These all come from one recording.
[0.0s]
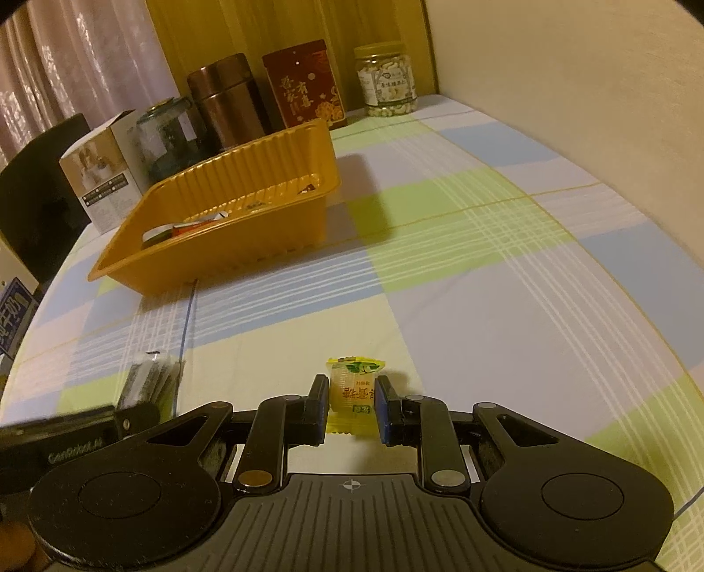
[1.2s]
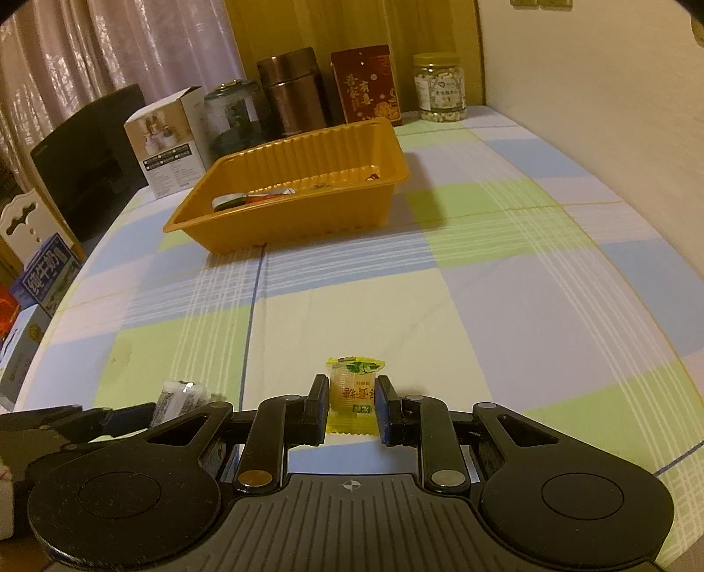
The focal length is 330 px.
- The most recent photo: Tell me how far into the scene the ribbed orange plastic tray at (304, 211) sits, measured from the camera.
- roughly 12.5 inches
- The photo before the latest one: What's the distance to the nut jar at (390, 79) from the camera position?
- roughly 18.2 inches
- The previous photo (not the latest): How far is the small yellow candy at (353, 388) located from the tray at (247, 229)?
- roughly 7.0 inches
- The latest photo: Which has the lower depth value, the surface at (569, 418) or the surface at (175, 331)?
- the surface at (569, 418)
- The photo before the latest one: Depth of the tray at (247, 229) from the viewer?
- roughly 10.1 inches
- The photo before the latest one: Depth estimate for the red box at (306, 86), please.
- roughly 17.9 inches
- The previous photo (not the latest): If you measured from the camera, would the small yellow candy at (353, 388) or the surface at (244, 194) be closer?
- the small yellow candy at (353, 388)
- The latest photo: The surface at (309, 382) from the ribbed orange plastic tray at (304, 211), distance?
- roughly 6.8 inches
